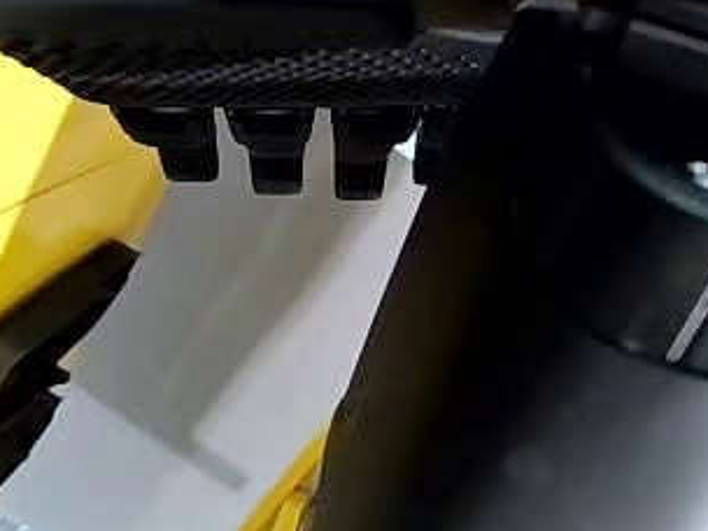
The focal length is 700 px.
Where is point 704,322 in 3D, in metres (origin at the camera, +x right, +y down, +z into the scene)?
(0.028, 0.005, 0.058)

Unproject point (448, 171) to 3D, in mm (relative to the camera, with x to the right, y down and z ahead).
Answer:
(9, -9, 66)

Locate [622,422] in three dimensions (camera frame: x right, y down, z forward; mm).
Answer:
(23, 14, 63)

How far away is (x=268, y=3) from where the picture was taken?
67mm

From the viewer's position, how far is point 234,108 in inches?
3.90

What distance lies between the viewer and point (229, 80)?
8.8cm

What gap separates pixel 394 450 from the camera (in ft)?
0.233

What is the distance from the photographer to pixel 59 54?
7.6 centimetres

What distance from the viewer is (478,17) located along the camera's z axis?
6.8 cm

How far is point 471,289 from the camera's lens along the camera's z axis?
62 millimetres

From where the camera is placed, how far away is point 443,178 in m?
0.067

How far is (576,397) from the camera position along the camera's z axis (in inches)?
2.49
